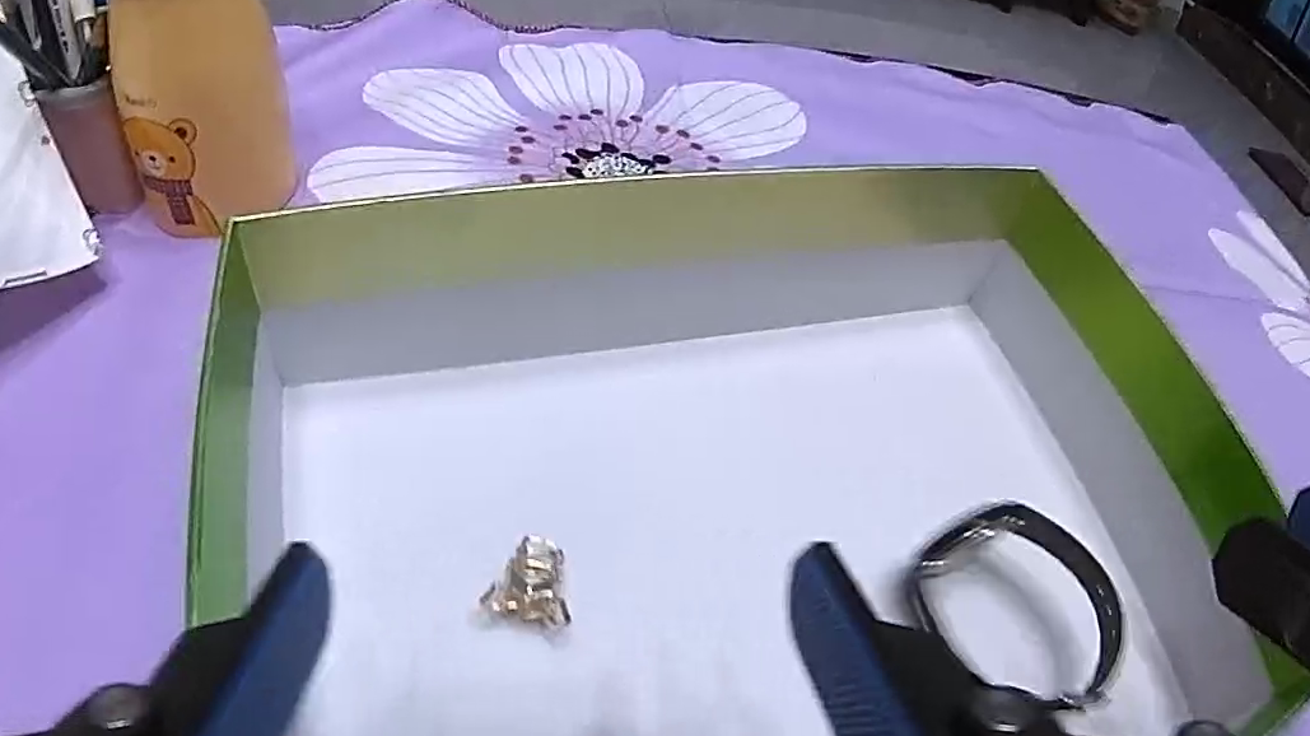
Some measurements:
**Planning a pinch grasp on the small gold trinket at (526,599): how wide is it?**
2.0 centimeters

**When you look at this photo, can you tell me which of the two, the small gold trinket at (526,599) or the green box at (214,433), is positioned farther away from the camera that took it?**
the small gold trinket

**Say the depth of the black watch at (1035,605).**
20.6 centimeters

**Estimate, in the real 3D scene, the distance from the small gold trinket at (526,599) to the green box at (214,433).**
8.7 centimeters

